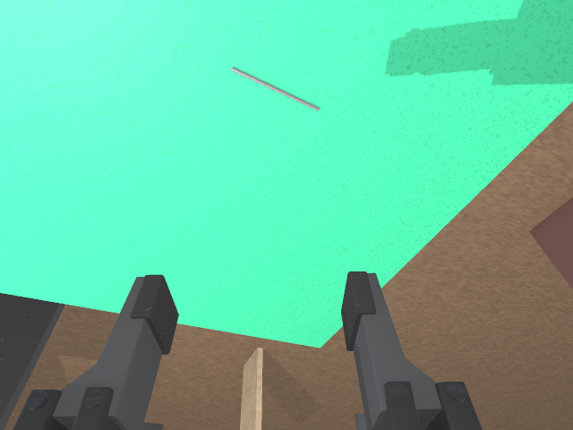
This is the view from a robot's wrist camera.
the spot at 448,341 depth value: 204 cm
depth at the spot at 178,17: 26 cm
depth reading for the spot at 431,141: 34 cm
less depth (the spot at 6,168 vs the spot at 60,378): the spot at 6,168
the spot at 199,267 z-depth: 47 cm
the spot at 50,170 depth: 35 cm
